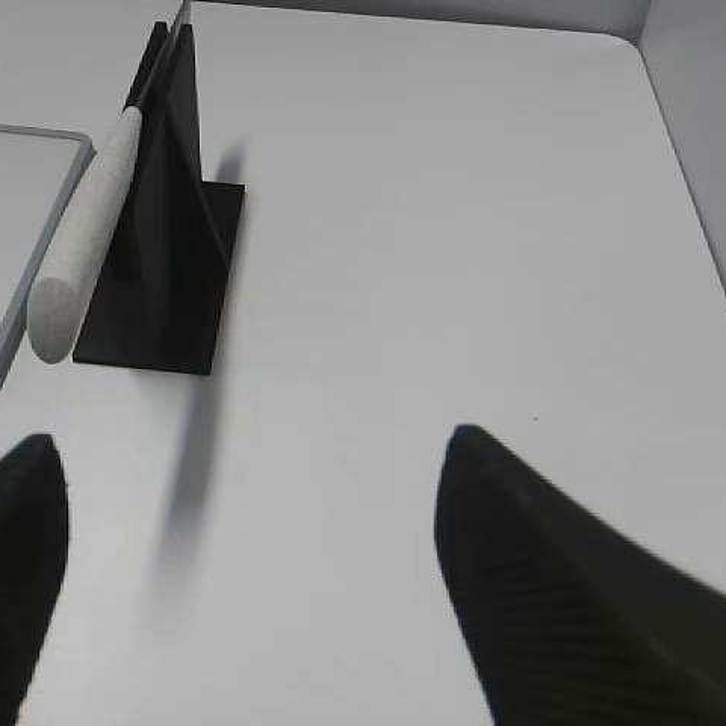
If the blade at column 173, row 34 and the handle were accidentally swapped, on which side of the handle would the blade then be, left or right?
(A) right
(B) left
B
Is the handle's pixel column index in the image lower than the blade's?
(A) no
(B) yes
B
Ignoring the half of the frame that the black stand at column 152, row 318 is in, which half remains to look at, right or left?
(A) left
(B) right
B
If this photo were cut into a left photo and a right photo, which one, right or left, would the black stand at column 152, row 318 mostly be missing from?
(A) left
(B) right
B
